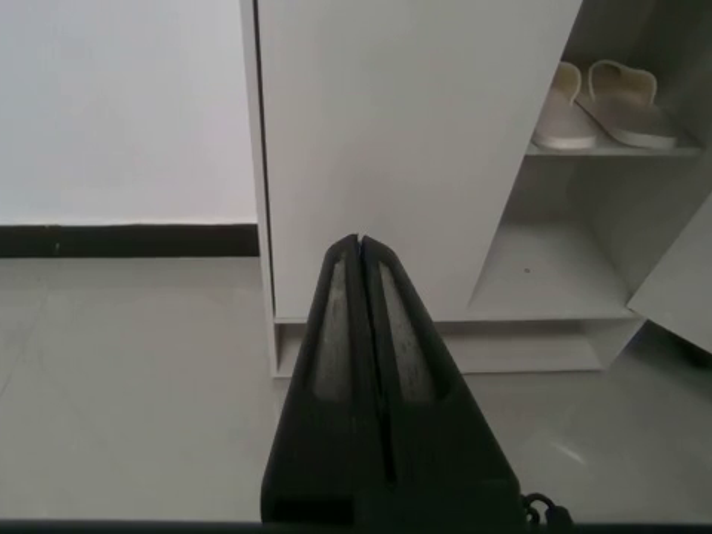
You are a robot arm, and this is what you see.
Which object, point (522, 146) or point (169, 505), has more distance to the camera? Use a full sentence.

Of point (522, 146) and point (169, 505), the one with the larger depth is point (169, 505).

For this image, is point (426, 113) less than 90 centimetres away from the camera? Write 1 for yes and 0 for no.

1

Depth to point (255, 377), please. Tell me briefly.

Along the camera's viewing axis, point (255, 377) is 64.1 centimetres out.

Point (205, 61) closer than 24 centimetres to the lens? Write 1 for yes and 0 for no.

0

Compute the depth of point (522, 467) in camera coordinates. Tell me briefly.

The z-distance from the camera to point (522, 467) is 59.1 centimetres.

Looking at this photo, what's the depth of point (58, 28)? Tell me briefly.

Measured from the camera, point (58, 28) is 53.9 centimetres away.

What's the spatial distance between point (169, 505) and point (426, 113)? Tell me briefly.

The straight-line distance between point (169, 505) and point (426, 113) is 48.1 centimetres.

